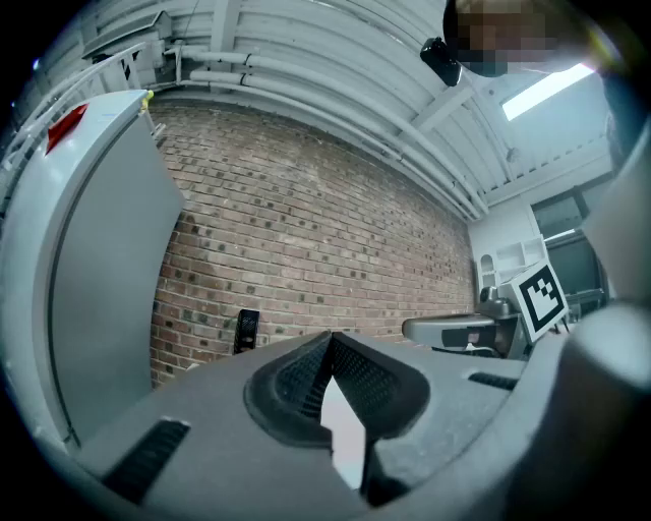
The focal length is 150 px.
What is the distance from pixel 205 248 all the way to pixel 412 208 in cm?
169.8

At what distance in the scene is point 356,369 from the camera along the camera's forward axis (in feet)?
0.258

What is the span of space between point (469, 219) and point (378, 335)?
9.357ft

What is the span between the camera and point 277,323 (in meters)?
0.702

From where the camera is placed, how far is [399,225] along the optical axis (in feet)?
4.049

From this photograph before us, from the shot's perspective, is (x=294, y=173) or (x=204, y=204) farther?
(x=294, y=173)

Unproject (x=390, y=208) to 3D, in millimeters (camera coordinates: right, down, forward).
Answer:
(535, -430, 1232)

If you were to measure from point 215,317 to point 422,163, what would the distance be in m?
2.026

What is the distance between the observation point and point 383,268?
105.6 cm

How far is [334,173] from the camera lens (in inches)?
41.60

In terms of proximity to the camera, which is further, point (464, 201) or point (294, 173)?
point (464, 201)

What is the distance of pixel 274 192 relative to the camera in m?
0.835

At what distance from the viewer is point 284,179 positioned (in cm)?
88.0

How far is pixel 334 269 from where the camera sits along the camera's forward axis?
891 mm

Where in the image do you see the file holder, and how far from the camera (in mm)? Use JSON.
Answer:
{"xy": [246, 329], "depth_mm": 631}

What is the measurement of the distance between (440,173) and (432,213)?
0.469 meters

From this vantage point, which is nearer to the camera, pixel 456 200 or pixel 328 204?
pixel 328 204

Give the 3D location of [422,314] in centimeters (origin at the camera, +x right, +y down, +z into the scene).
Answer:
(80.9, 48.6, 114.6)
